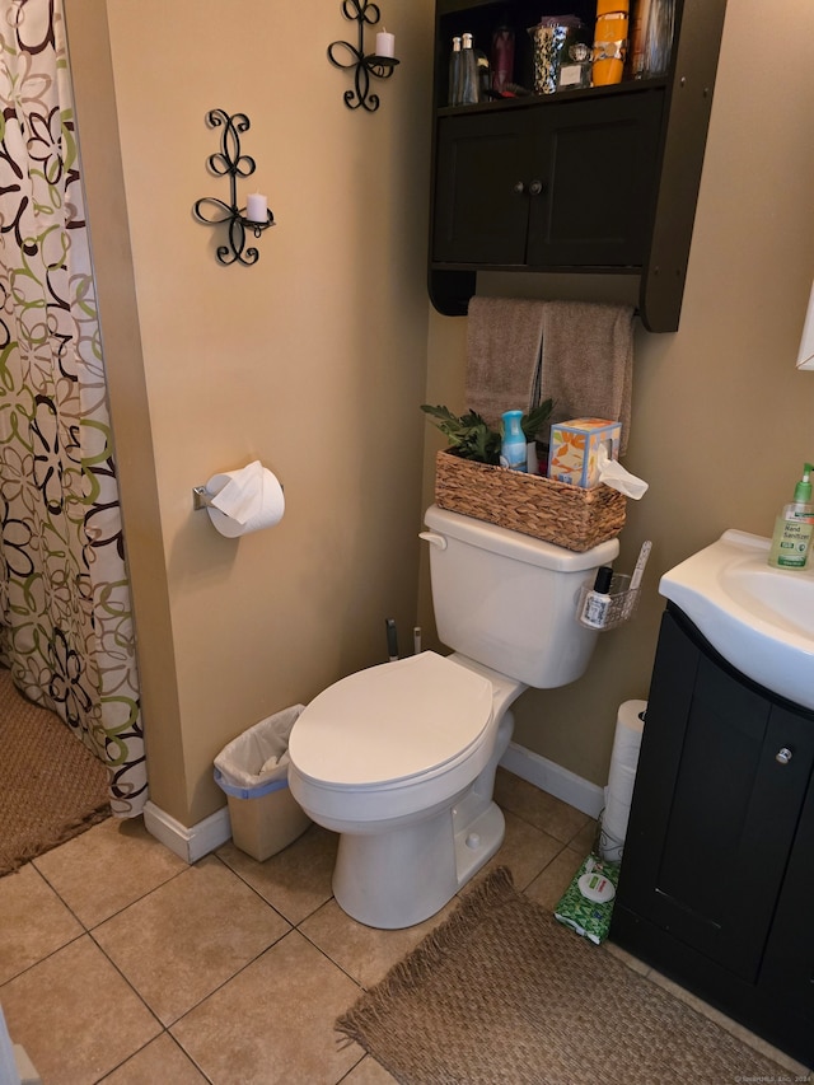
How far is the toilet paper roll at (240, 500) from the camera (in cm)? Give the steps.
Endpoints: (206, 513), (282, 488)
Physical span ≈ 16.7 cm
Apparent span = sqrt((282 - 206)^2 + (513 - 488)^2) = 80 px
Focal length ≈ 750 px
Distance from the camera = focal length * physical span / apparent span = 750 * 16.7 / 80 = 156.6 cm
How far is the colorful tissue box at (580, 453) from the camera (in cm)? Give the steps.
Endpoints: (549, 453), (619, 453)
Physical span ≈ 14.5 cm
Apparent span = 619 - 549 = 70 px
Distance from the camera = focal length * physical span / apparent span = 750 * 14.5 / 70 = 155.4 cm
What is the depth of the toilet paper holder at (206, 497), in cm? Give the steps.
Endpoints: (193, 498), (284, 494)
Physical span ≈ 19.3 cm
Apparent span = sqrt((284 - 193)^2 + (498 - 494)^2) = 91 px
Distance from the camera = focal length * physical span / apparent span = 750 * 19.3 / 91 = 159.1 cm
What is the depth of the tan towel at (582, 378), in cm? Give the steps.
Endpoints: (627, 307), (621, 454)
Physical span ≈ 31.9 cm
Apparent span = sqrt((627 - 621)^2 + (454 - 307)^2) = 147 px
Distance from the camera = focal length * physical span / apparent span = 750 * 31.9 / 147 = 162.8 cm
